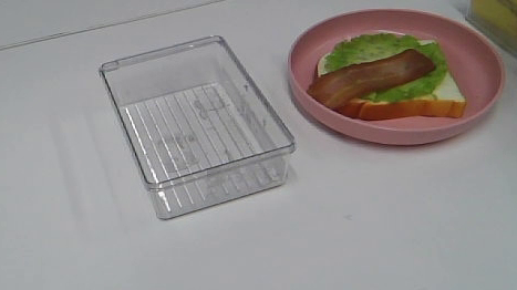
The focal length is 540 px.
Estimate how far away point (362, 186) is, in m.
0.489
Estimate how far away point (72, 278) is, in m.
0.440
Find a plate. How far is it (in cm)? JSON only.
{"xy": [475, 64], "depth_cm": 56.6}
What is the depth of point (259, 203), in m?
0.483
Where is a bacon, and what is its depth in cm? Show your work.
Position in the image: (354, 81)
Endpoints: (313, 97), (424, 56)
Apparent size = √((424 - 313)² + (97 - 56)²) = 118 px
True size ≈ 12.0 cm
Depth = focal length × true size / apparent size = 540 × 12.0 / 118 = 54.9 cm
